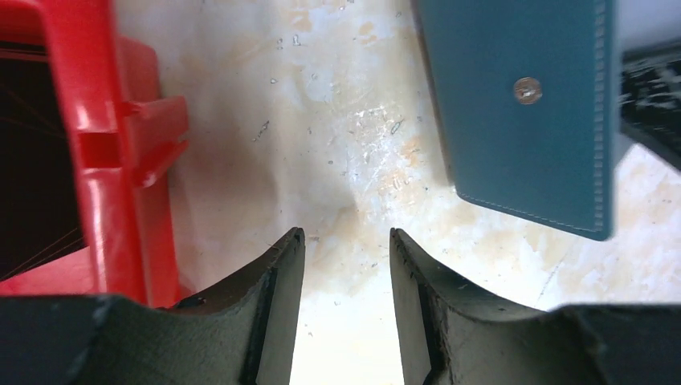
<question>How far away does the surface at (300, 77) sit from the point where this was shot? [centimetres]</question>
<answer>It's 14.8 centimetres away.</answer>
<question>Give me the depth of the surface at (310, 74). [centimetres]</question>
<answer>14.9 centimetres from the camera.</answer>
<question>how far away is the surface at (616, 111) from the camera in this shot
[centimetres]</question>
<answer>9.7 centimetres.</answer>
